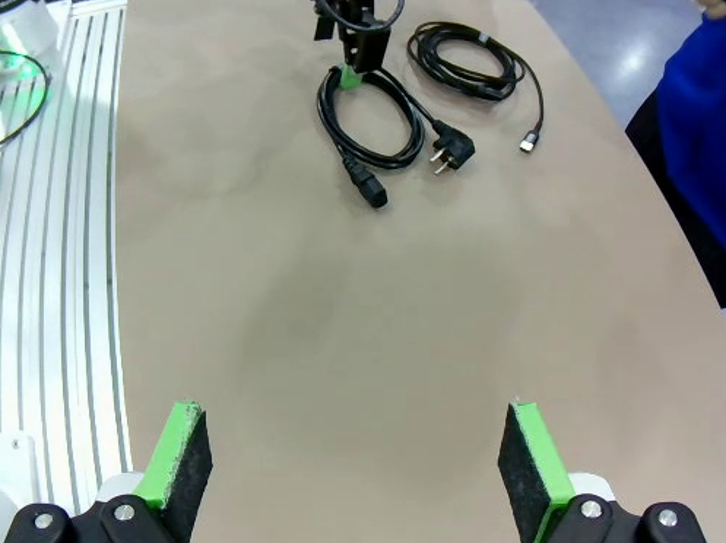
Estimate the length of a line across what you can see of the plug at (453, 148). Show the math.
Physical size ≈ 4.1 cm
Edge pixels: (433, 147), (474, 149)
Size in pixels = √((474 − 433)² + (149 − 147)²) = 41 px
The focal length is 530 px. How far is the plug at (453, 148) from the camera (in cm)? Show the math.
Depth = focal length × physical size / size in pixels = 530 × 4.1 / 41 = 53.0 cm
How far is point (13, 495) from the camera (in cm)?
44.6
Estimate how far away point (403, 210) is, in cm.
48.8
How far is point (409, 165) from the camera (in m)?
0.52
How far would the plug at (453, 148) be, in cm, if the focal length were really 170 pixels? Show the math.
Depth = focal length × physical size / size in pixels = 170 × 4.1 / 41 = 17.0 cm
